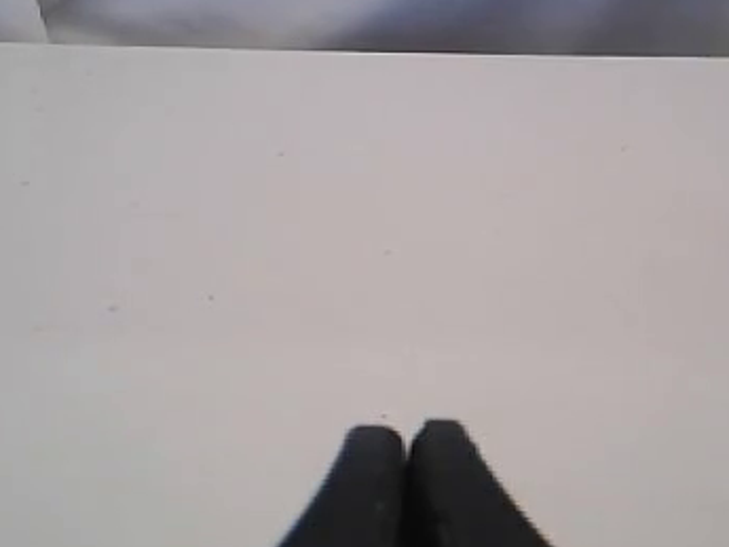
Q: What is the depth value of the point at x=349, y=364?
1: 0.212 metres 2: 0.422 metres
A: 2
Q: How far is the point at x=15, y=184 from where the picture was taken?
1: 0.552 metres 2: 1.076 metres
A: 1
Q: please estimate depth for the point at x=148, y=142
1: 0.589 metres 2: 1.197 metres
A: 1
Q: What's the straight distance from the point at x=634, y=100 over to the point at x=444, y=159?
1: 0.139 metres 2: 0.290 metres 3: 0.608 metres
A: 1
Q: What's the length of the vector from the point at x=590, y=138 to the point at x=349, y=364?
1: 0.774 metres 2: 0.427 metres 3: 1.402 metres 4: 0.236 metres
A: 4
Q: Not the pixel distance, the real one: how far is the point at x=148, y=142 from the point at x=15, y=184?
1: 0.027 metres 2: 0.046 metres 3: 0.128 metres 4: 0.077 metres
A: 4
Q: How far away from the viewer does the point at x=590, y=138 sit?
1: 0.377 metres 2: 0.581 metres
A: 2
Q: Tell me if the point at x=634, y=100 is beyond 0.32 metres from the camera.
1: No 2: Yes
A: 2
